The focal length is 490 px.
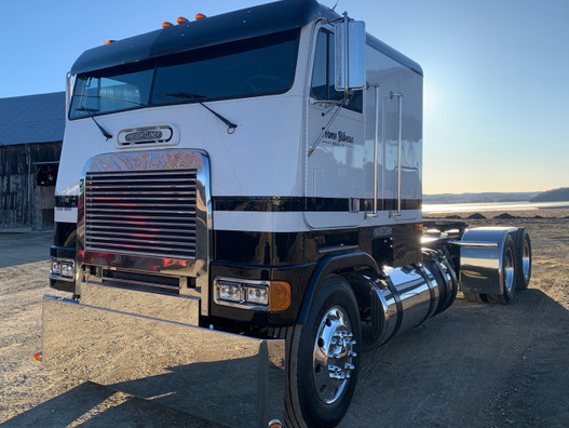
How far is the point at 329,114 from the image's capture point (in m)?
3.71

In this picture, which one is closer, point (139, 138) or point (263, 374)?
point (263, 374)

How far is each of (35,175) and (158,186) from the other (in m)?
21.9

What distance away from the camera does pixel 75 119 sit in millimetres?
4499

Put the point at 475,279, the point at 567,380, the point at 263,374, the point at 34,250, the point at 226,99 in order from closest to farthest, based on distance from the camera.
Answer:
the point at 263,374, the point at 226,99, the point at 567,380, the point at 475,279, the point at 34,250

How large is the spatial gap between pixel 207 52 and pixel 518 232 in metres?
7.00

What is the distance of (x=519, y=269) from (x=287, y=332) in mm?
6652

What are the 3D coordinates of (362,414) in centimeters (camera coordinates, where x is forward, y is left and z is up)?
(399, -63, -161)

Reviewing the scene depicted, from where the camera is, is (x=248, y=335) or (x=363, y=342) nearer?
(x=248, y=335)

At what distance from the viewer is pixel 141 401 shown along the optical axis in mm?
4137

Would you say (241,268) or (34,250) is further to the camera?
(34,250)

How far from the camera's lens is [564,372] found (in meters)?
4.85

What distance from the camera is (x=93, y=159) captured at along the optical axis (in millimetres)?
4047

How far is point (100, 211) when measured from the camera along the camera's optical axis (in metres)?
4.00

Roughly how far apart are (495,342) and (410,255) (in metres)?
1.66

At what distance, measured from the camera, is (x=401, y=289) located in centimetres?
503

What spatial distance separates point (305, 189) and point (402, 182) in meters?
2.00

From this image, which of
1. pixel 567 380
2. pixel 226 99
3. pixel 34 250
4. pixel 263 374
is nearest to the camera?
pixel 263 374

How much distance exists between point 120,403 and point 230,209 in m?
2.03

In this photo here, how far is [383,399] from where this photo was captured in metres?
4.27

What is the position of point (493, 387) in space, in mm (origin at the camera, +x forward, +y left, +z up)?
(4497, -1892, -1564)

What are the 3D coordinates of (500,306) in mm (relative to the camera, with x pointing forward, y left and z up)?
(7804, -3399, -1451)

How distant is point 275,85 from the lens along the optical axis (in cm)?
348
